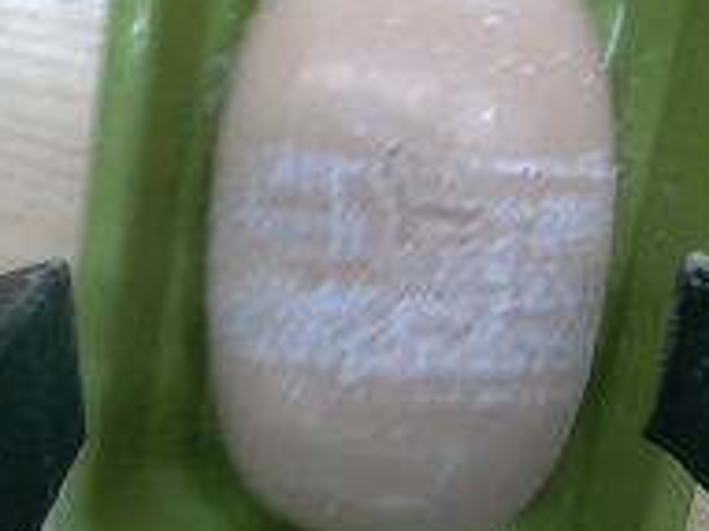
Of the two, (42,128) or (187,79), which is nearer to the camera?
(187,79)

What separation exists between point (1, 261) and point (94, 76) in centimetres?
3.7

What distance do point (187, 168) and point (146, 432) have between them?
0.134 ft

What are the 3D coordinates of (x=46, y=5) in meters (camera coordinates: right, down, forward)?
(-0.053, -0.045, 0.138)

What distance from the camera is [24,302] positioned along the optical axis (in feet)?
0.263

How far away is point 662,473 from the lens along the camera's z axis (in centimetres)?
11.7

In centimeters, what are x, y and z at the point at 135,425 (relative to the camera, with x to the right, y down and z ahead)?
(-3.3, 2.4, 11.9)

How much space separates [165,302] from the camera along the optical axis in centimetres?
12.3

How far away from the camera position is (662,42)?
13.2 centimetres

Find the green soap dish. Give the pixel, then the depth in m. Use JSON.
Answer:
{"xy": [154, 120], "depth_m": 0.111}

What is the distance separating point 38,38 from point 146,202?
0.048 metres

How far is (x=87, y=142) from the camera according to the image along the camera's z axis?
141 mm

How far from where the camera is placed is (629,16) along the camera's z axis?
13.4 centimetres

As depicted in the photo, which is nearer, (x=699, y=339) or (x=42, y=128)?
(x=699, y=339)

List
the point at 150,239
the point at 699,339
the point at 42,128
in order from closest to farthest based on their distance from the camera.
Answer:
1. the point at 699,339
2. the point at 150,239
3. the point at 42,128

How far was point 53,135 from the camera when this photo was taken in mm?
141

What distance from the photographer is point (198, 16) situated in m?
0.121
